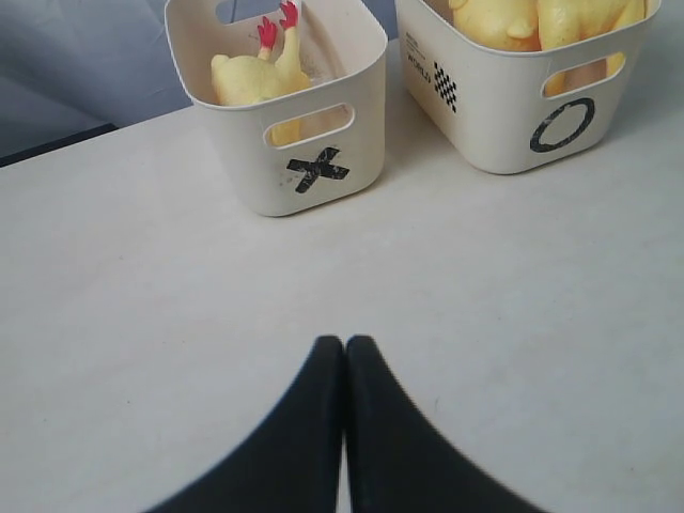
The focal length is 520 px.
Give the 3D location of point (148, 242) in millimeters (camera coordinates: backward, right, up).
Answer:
(-524, -191, -10)

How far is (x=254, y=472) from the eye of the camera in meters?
0.066

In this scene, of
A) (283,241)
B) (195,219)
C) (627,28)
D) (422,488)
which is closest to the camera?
(422,488)

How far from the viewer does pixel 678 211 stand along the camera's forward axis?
474 millimetres

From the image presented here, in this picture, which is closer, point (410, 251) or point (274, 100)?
point (274, 100)

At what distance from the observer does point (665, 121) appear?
0.550 metres

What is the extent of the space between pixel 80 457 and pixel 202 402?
93 mm

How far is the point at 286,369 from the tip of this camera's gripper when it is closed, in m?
0.311

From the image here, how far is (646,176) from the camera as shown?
50.5 centimetres

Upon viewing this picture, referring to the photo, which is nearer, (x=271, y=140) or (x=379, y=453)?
(x=379, y=453)

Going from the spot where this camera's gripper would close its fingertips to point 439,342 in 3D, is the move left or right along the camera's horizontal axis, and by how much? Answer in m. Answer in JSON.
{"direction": "right", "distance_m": 0.077}

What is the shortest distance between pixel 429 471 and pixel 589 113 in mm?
493

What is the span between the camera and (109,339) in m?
0.455

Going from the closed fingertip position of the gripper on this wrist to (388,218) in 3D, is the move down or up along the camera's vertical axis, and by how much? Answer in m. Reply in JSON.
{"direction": "up", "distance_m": 0.045}

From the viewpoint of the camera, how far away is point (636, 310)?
41.7 cm

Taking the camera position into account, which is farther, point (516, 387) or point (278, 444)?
point (516, 387)

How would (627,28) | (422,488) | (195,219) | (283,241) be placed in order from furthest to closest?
(195,219) > (283,241) > (627,28) > (422,488)

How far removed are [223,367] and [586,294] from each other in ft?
0.982

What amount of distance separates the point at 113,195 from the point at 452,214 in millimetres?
361

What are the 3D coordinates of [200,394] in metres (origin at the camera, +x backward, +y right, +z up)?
(-0.412, -0.109, -0.127)

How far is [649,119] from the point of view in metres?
0.555

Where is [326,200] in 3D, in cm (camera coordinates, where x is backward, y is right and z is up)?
(-52.1, -1.4, 3.2)

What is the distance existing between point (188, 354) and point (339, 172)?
209 mm

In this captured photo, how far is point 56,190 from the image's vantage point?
0.590m

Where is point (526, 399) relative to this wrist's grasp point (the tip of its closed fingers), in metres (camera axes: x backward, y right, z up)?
(-0.262, 0.132, -0.088)

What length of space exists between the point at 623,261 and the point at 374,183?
9.29 inches

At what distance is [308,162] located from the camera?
472 millimetres
